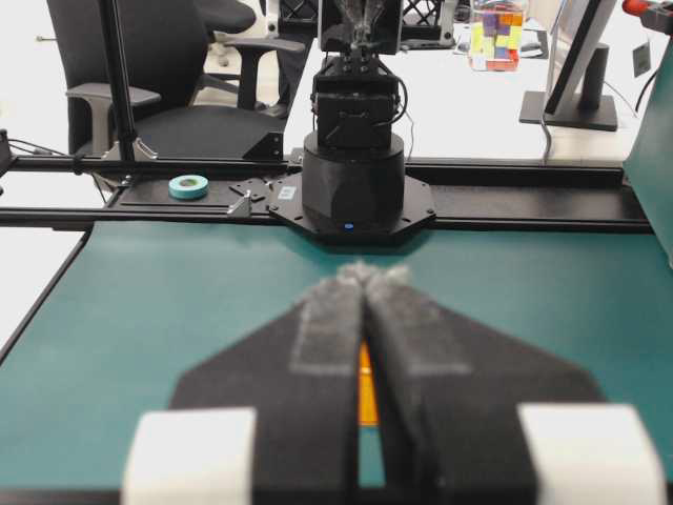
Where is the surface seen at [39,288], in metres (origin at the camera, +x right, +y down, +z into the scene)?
(-0.284, 0.026, 0.663)

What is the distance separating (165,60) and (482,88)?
85.1cm

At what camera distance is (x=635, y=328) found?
631 millimetres

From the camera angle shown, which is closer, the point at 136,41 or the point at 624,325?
the point at 624,325

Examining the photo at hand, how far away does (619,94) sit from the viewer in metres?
1.263

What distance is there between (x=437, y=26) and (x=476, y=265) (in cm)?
104.6

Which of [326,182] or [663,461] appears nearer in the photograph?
[663,461]

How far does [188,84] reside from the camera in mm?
1821

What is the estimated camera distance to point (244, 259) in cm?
72.0

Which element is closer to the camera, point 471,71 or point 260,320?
point 260,320

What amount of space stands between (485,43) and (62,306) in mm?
1107

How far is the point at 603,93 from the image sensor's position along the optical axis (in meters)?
1.284

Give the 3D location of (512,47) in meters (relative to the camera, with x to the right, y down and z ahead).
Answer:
(0.379, -0.451, 1.437)

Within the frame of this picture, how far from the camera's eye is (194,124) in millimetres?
1687

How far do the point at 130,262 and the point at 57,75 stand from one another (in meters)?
2.024

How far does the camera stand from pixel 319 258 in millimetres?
726

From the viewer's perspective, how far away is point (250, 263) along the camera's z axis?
714 mm

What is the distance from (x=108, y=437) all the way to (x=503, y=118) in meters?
0.879

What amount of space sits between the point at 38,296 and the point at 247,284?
19.6 cm

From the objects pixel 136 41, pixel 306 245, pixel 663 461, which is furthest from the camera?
pixel 136 41

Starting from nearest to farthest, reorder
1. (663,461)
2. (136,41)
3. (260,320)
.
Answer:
(663,461)
(260,320)
(136,41)

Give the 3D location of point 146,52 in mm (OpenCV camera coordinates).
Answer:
(-457, -518, 1684)

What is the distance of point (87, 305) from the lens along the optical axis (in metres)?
0.641
